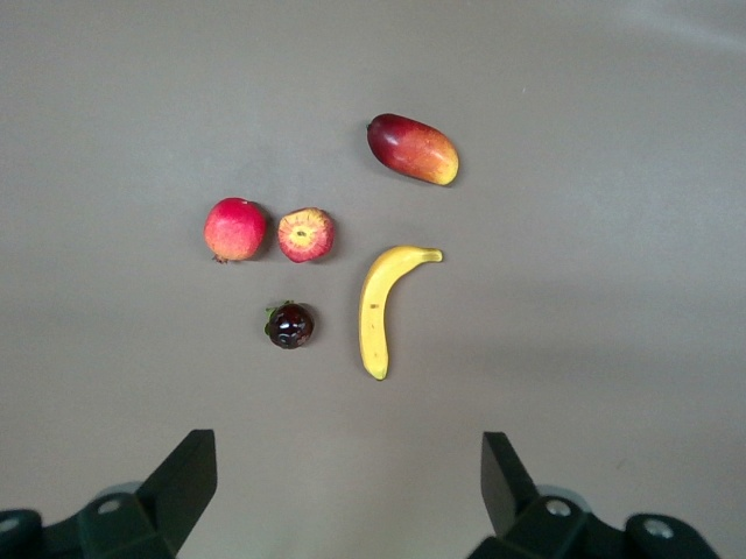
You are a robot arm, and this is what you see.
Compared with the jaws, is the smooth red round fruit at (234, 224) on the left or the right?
Left
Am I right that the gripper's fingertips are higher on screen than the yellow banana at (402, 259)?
No
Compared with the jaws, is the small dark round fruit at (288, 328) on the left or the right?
Left
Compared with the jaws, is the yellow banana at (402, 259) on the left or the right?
Right
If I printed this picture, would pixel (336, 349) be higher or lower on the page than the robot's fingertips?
Higher
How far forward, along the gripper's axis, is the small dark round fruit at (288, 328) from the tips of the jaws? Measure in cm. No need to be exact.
42 cm
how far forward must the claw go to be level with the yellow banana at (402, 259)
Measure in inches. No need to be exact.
17 in
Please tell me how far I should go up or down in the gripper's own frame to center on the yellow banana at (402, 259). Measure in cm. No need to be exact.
6 cm up
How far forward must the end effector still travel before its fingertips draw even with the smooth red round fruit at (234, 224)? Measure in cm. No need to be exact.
40 cm
